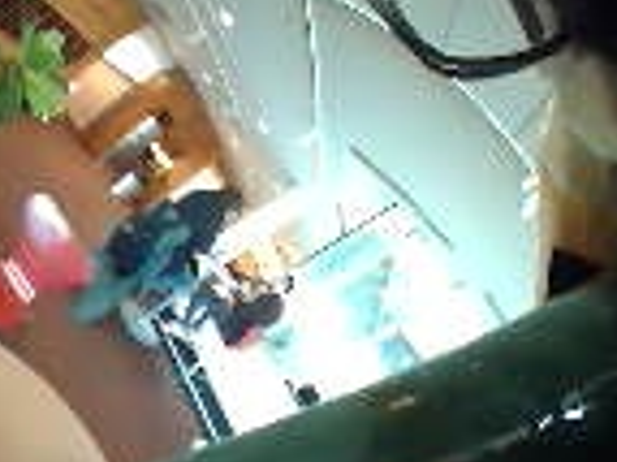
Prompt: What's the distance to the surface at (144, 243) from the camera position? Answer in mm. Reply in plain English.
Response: The surface at (144, 243) appears at a camera distance of 2304 millimetres.

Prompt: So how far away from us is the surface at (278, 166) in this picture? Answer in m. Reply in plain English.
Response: Seen from the camera, the surface at (278, 166) lies at a depth of 5.771 metres.

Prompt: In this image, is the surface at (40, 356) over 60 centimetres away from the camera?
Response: Yes.

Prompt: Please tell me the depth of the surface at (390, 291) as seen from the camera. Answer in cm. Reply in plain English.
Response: From the lens, the surface at (390, 291) is about 429.8 centimetres away.

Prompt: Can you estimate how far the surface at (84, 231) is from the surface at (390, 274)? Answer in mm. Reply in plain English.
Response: Straight-line distance, the surface at (390, 274) to the surface at (84, 231): 3659 millimetres.

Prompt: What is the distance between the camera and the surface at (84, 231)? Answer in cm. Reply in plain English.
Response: The surface at (84, 231) has a depth from the camera of 320.9 centimetres.

